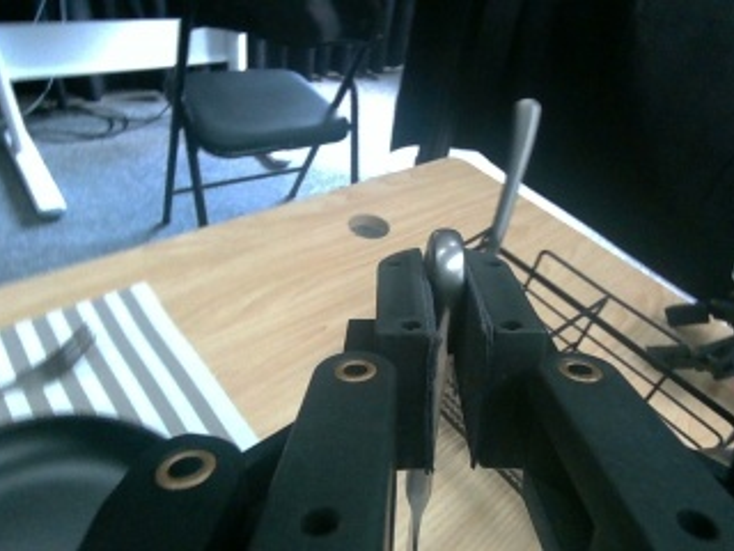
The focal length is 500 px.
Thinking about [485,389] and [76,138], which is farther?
[76,138]

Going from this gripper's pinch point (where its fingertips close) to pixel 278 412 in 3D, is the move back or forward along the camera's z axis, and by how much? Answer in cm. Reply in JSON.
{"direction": "forward", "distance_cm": 28.1}

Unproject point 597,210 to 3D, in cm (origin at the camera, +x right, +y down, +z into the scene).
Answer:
(72.1, -20.4, 151.8)

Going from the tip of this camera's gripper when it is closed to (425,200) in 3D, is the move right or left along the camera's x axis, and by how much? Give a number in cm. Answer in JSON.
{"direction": "right", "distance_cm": 6.3}

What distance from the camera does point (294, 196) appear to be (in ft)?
5.653

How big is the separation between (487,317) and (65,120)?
223.3 cm

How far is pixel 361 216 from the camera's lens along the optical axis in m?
0.613

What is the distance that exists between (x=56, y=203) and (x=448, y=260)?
5.427 feet

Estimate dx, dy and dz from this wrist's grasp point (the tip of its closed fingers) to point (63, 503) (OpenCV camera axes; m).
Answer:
(-0.201, 0.132, 0.200)

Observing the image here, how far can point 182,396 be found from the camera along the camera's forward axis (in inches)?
15.51

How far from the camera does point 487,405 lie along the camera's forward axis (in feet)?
0.258

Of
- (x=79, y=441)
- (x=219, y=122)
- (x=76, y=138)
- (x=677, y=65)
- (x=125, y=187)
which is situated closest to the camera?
(x=79, y=441)

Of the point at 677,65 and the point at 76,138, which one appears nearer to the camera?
the point at 677,65

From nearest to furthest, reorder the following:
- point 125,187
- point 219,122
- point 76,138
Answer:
1. point 219,122
2. point 125,187
3. point 76,138

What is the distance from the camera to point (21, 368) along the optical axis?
39.4 cm

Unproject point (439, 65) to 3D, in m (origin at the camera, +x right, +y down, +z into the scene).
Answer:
(0.225, -0.649, 1.528)

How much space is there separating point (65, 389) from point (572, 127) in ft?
4.931

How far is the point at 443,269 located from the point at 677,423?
44.2 centimetres

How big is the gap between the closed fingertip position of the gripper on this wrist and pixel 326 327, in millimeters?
361

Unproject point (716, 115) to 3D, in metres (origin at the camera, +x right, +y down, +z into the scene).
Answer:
(0.854, -0.389, 1.164)

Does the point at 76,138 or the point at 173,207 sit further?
the point at 76,138

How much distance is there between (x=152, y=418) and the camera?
14.77 inches

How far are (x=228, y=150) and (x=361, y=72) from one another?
1.873 meters

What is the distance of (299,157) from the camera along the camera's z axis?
1907 mm

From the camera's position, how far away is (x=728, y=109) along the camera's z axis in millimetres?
1140

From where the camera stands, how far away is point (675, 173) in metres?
1.281

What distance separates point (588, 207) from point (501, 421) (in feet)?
5.344
